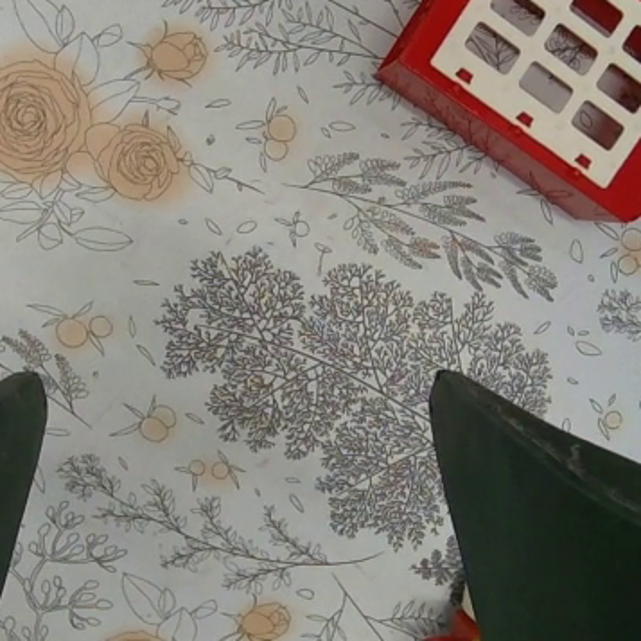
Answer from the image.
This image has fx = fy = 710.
[request] If every pixel's x were replaced by width minus x, which side would the red square toy land on, left or right?
a. right b. left
[reply] b
[request] If the gripper pulled the white grid sideways toward itself, which way would the white grid slide, left or right, from the camera's view?
a. right b. left
[reply] b
[request] When the gripper slides sideways to push the red square toy, which side of the gripper leads, right or left, from the camera's view?
a. left b. right
[reply] b
